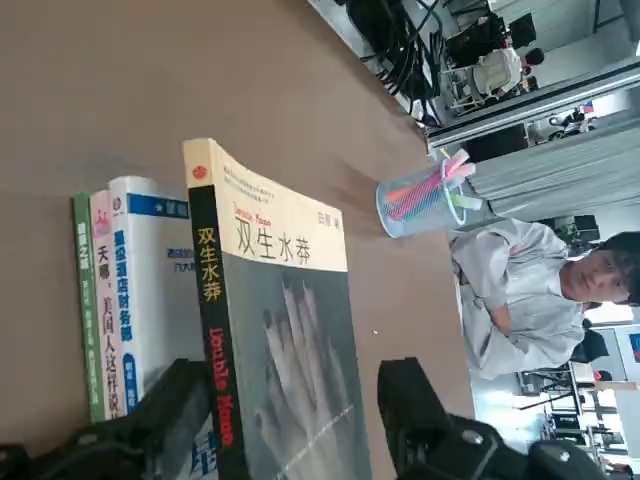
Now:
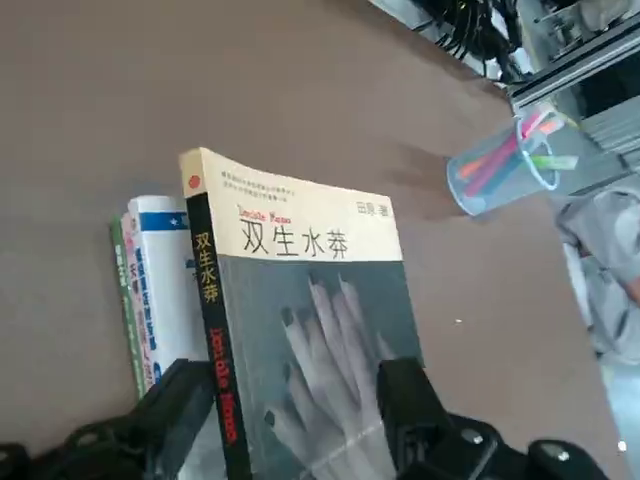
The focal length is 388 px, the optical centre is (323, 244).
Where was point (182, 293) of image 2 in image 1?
[162, 283]
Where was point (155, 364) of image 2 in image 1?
[126, 356]
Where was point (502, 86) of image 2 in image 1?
[421, 126]
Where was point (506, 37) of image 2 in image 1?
[430, 85]
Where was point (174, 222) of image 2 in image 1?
[159, 208]
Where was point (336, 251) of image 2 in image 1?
[302, 258]
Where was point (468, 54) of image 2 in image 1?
[399, 91]
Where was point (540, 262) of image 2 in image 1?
[437, 286]
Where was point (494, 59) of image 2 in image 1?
[418, 100]
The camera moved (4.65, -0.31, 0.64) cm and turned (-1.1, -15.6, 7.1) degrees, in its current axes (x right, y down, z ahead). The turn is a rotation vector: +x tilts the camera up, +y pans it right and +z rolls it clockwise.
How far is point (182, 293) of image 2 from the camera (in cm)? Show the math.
Same point in image 1: (162, 283)
Lens distortion: small
With the camera's turn undone = (162, 283) rotated by (1.1, 15.6, -7.1) degrees = (281, 285)
Parallax in x = 281 - 182 = 99 px
Pixels from centre = 281 - 323 = -42 px
Depth = (focal length · move right - pixels from centre · move ahead) / parallax = (388 · 4.65 - (-42) · 0.64) / 99 = (1804.2 - (-26.88)) / 99 = 1831.08 / 99 = 18.5 cm
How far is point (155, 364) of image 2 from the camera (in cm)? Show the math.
Same point in image 1: (126, 356)
Lens distortion: small
With the camera's turn undone = (126, 356) rotated by (1.1, 15.6, -7.1) degrees = (259, 354)
Parallax in x = 259 - 155 = 104 px
Pixels from centre = 259 - 323 = -64 px
Depth = (focal length · move right - pixels from centre · move ahead) / parallax = (388 · 4.65 - (-64) · 0.64) / 104 = (1804.2 - (-40.96)) / 104 = 1845.16 / 104 = 17.7 cm
